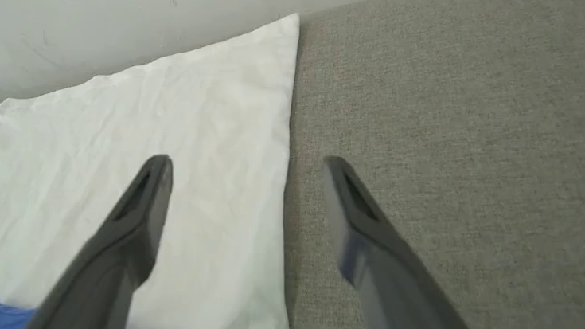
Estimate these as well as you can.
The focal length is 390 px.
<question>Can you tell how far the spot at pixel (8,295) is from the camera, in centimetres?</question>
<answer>24.5 cm, roughly.</answer>
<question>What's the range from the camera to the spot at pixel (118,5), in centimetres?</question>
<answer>Approximately 47.1 cm.</answer>
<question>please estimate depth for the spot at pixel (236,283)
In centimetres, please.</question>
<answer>It's 20.0 cm away.</answer>
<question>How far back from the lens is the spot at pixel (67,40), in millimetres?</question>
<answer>The camera is 531 mm from the spot at pixel (67,40).</answer>
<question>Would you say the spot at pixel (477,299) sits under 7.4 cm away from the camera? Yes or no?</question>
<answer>no</answer>
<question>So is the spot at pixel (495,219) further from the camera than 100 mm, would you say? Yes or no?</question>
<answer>yes</answer>
